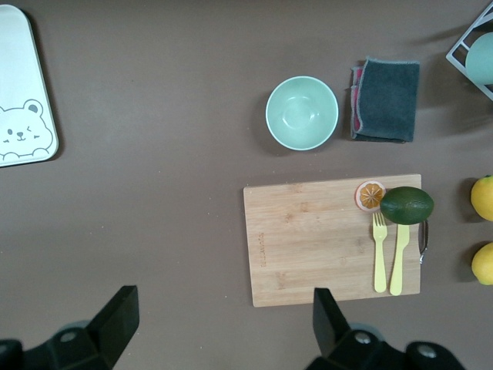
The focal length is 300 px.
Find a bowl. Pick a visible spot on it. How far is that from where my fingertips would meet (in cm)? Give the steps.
Where the fingertips would meet: pixel (228, 294), depth ≈ 16.4 cm
Bowl: pixel (302, 111), depth ≈ 52.4 cm
Ahead = object depth − fingertip depth = 52.4 − 16.4 = 36.0 cm
Right of the fingertips ≈ 10.6 cm
Down from the fingertips ≈ -19.1 cm
Straight-line distance = √(ahead² + right² + down²) = √(36.0² + 10.6² + (-19.1)²) = 42.1 cm
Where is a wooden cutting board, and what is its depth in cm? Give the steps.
Pixel: (310, 239)
Edges: (331, 181), (341, 300)
Apparent size = √((341 − 331)² + (300 − 181)²) = 119 px
True size ≈ 23.6 cm
Distance from the camera = focal length × true size / apparent size = 300 × 23.6 / 119 = 59.5 cm
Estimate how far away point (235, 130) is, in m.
0.55
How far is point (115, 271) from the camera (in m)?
0.59
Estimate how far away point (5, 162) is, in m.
0.55
